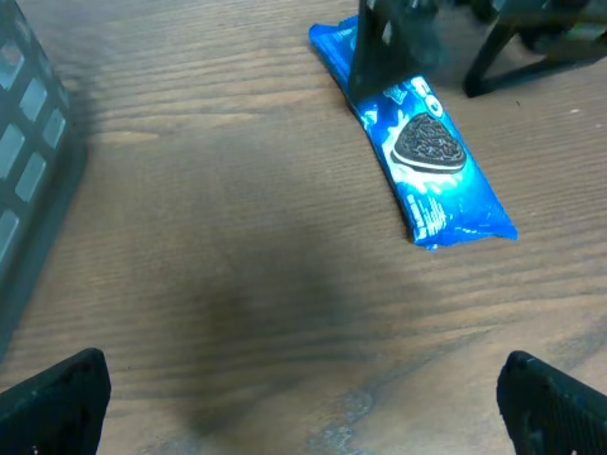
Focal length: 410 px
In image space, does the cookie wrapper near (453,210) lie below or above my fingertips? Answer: Above.
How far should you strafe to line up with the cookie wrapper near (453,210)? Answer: Right by 9 cm.
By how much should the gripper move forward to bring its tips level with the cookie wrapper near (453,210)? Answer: 14 cm.
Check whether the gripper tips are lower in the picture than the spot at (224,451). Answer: No.
